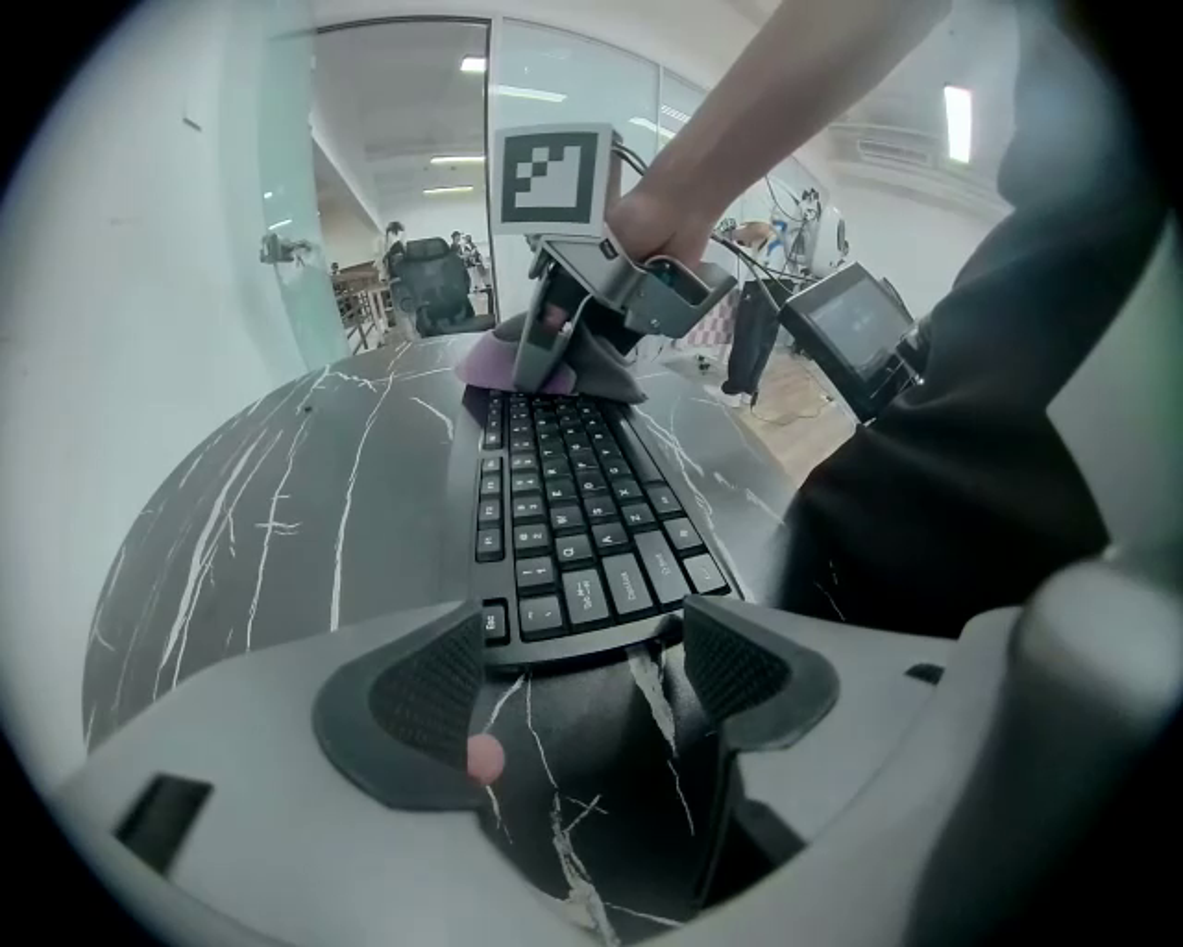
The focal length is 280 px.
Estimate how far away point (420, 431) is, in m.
0.237
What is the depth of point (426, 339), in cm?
49.2
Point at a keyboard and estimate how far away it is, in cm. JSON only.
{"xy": [588, 548], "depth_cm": 12.9}
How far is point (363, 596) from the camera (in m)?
0.119
